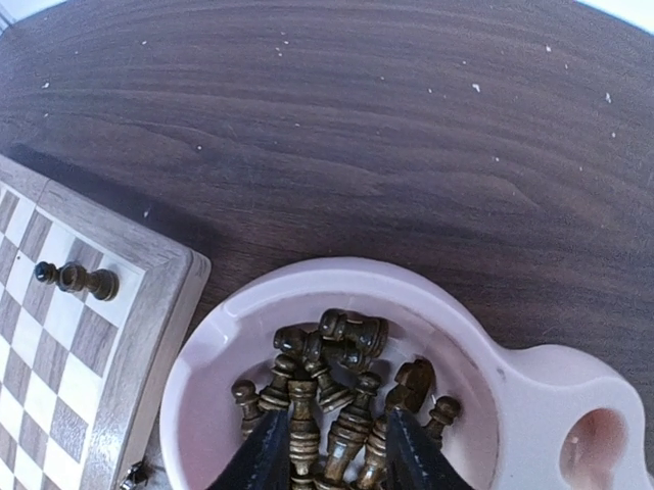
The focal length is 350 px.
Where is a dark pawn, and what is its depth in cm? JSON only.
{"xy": [369, 332], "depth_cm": 13.5}
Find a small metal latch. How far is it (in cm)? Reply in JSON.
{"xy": [137, 475], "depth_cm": 14.6}
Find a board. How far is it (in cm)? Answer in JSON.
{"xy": [87, 361], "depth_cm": 14.8}
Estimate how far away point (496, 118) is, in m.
0.189
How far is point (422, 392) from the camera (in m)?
0.139
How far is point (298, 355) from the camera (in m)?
0.146
